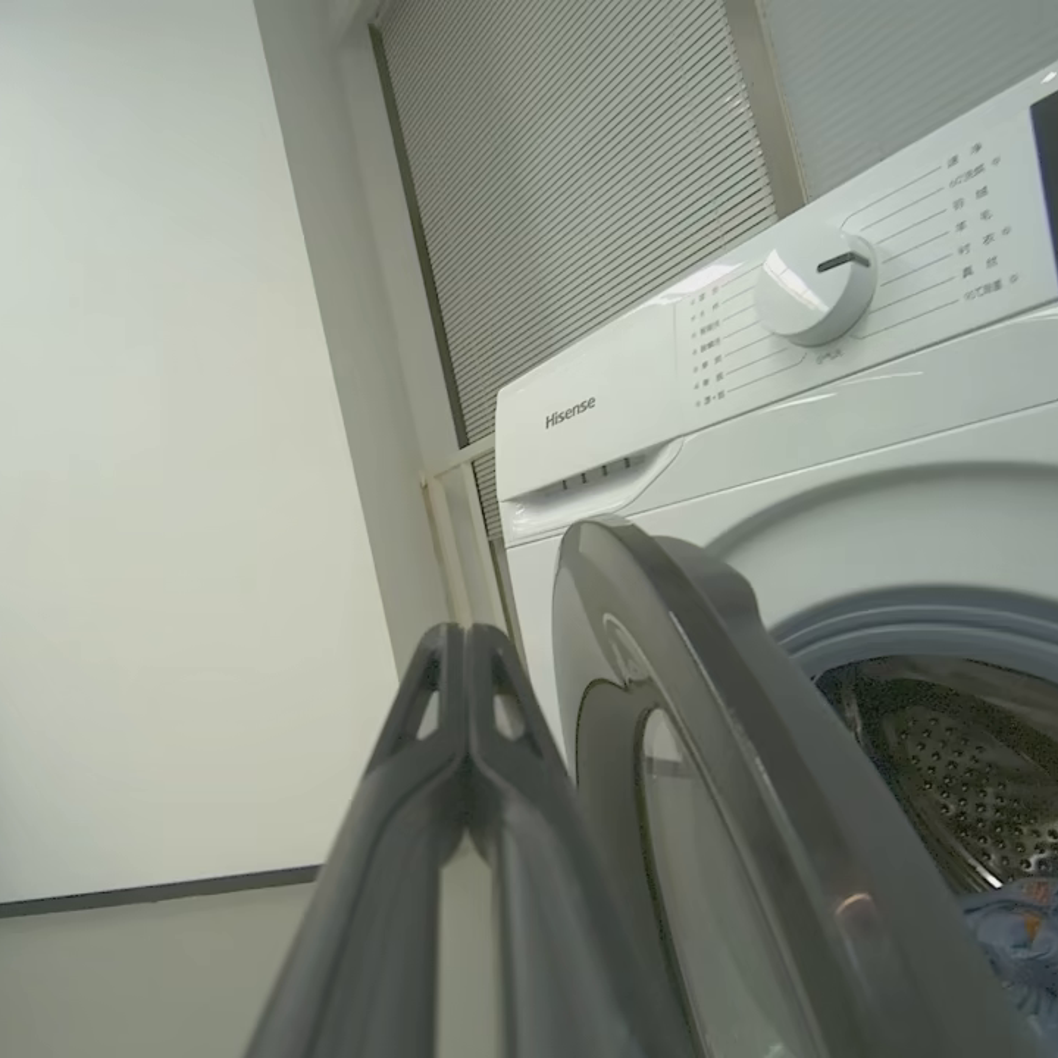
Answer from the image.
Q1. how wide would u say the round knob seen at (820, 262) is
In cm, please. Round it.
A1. 5

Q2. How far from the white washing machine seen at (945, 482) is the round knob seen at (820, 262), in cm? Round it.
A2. 12

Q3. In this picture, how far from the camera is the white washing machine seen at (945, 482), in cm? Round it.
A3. 32

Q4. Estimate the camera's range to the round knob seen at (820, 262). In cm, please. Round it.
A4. 33

